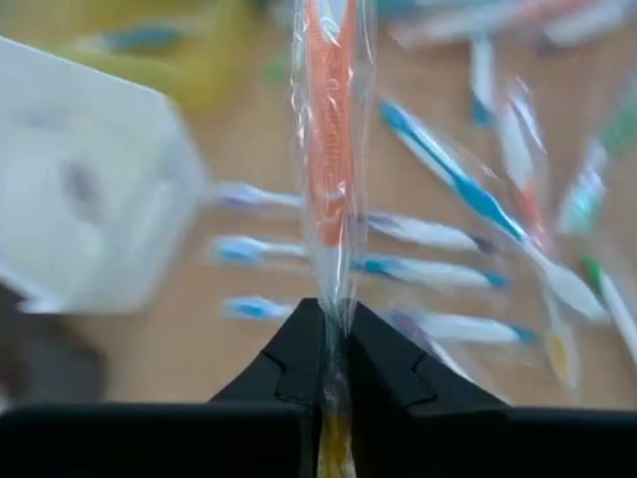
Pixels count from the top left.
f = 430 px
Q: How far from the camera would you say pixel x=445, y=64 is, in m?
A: 0.318 m.
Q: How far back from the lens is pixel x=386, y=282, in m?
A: 0.271 m.
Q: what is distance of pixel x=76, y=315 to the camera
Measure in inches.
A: 11.3 in.
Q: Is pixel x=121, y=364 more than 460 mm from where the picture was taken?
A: No.
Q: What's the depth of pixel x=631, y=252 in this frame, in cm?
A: 26.5 cm.
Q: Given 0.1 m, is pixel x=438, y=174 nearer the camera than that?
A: No.
